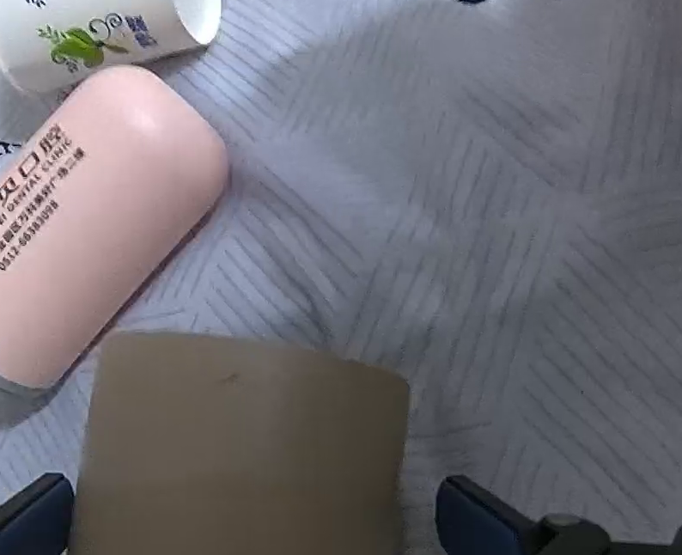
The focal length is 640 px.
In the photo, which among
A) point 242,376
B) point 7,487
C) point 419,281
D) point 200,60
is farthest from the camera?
point 200,60

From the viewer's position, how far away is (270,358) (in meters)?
0.119

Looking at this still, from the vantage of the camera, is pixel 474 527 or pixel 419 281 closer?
pixel 474 527

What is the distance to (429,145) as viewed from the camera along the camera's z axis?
198mm

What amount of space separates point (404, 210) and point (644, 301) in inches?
2.98

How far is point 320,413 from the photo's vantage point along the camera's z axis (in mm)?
120

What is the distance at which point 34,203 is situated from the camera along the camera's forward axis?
0.173 m

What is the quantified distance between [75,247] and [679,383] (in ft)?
0.573

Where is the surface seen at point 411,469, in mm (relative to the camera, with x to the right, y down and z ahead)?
(20, 51, 168)

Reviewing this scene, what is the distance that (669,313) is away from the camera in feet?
0.517

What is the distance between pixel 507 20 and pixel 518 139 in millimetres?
49

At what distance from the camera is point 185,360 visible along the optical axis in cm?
11.8

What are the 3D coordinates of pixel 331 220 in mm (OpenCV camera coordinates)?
(-3, -18, 200)

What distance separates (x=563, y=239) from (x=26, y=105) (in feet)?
0.798

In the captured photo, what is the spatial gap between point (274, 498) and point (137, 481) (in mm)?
28

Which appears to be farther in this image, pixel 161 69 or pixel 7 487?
pixel 161 69

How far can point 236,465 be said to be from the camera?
11.3cm

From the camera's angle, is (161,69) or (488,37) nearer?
(488,37)

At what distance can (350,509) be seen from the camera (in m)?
0.122

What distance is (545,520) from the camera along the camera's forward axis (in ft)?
0.365

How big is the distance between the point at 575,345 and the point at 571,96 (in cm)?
7.7

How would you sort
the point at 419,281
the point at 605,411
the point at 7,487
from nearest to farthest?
the point at 605,411 → the point at 419,281 → the point at 7,487

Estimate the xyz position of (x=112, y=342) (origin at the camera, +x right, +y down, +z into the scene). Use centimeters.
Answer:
(-4.9, 1.4, 13.2)
